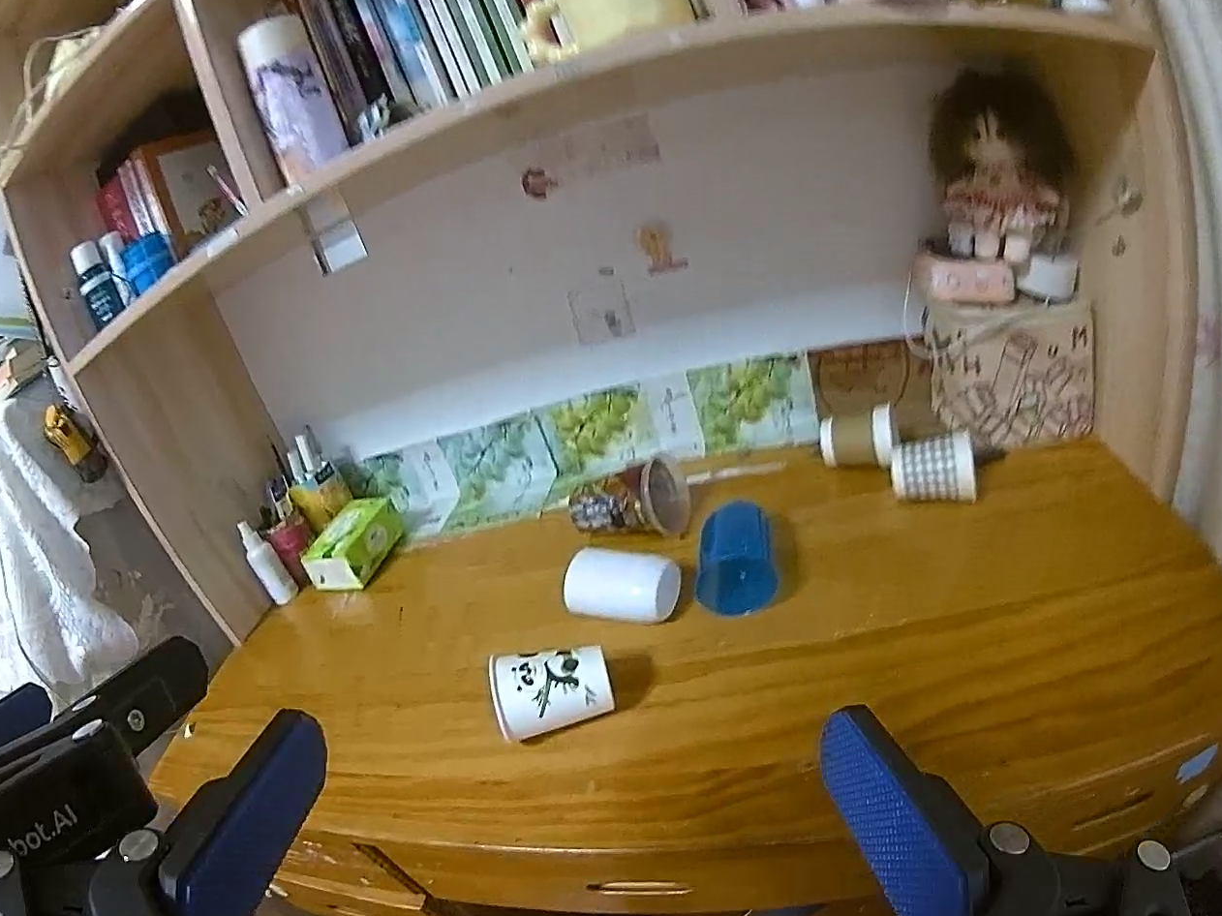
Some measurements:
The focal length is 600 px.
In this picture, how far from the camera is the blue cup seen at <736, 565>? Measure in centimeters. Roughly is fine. 47
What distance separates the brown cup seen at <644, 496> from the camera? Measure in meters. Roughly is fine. 0.57
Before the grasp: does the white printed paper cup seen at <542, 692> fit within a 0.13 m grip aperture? yes
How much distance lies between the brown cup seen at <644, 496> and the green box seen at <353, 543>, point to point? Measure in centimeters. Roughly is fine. 38
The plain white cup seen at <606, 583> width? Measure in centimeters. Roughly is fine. 6
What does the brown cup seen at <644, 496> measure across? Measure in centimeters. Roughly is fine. 6
